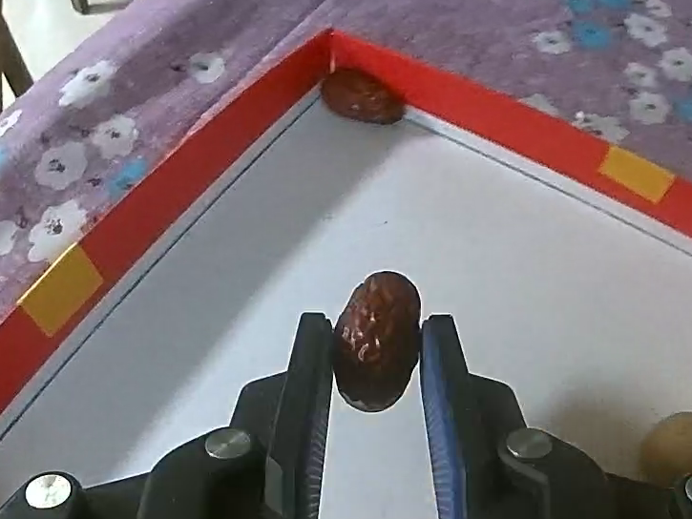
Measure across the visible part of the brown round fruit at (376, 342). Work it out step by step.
Real size: about 2.9 cm
Endpoints: (375, 410), (378, 273)
Size in the image = sqrt((378 - 375)^2 + (410 - 273)^2) = 137 px
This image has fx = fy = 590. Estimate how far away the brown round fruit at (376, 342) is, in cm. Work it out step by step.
Distance = focal length * real size / size in the image = 590 * 2.9 / 137 = 12.5 cm
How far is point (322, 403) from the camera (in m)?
0.093
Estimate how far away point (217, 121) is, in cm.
18.5
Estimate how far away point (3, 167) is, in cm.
19.1
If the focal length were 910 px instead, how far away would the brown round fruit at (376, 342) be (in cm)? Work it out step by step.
Distance = focal length * real size / size in the image = 910 * 2.9 / 137 = 19.3 cm
